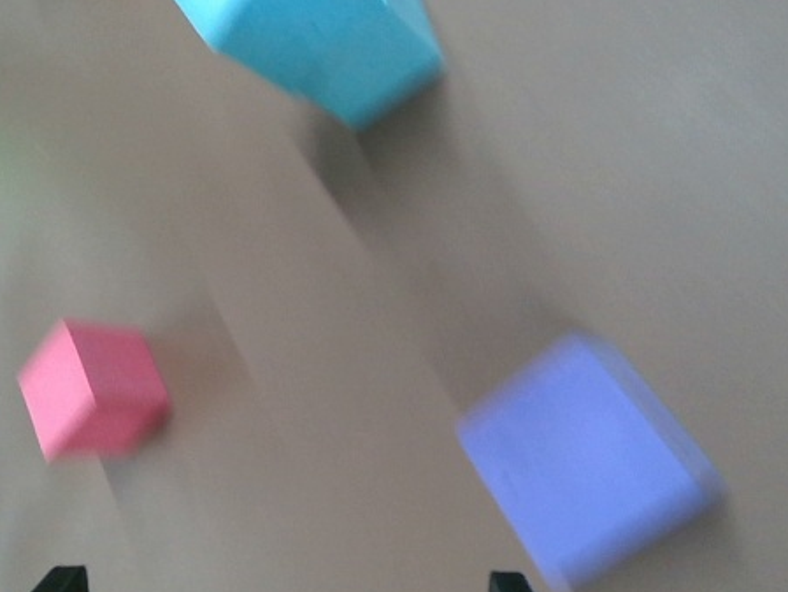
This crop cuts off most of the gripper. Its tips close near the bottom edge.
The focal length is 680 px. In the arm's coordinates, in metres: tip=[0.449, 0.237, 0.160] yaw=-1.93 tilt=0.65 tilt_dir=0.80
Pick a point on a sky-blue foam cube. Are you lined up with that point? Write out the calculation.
Sky-blue foam cube: at (313, 6)
Spot straight below the gripper: (529, 508)
Error right in the picture ≈ -0.060 m
Error up in the picture ≈ 0.221 m
Picture right, in the arm's axes = (cos(yaw), sin(yaw)) = (cos(-1.93), sin(-1.93)) = (-0.352, -0.936)
Picture up, in the arm's axes = (-sin(yaw), cos(yaw)) = (0.936, -0.352)
Move = error right * picture right + error up * picture up = -0.060 * (-0.352, -0.936) + 0.221 * (0.936, -0.352) = (0.228, -0.022) m
Goal = tip + move = (0.449, 0.237) + (0.228, -0.022) = (0.677, 0.215) m
Length of the move = sqrt(0.228^2 + (-0.022)^2) = 0.229 m
Lined up (within 0.02 m)? 0.229 >= 0.02, so no
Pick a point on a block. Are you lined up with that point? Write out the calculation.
Block: at (95, 396)
Spot straight below the gripper: (529, 508)
Error right in the picture ≈ -0.229 m
Error up in the picture ≈ 0.056 m
Picture right, in the arm's axes = (cos(yaw), sin(yaw)) = (cos(-1.93), sin(-1.93)) = (-0.352, -0.936)
Picture up, in the arm's axes = (-sin(yaw), cos(yaw)) = (0.936, -0.352)
Move = error right * picture right + error up * picture up = -0.229 * (-0.352, -0.936) + 0.056 * (0.936, -0.352) = (0.133, 0.195) m
Goal = tip + move = (0.449, 0.237) + (0.133, 0.195) = (0.582, 0.432) m
Length of the move = sqrt(0.133^2 + 0.195^2) = 0.236 m
Lined up (within 0.02 m)? 0.236 >= 0.02, so no
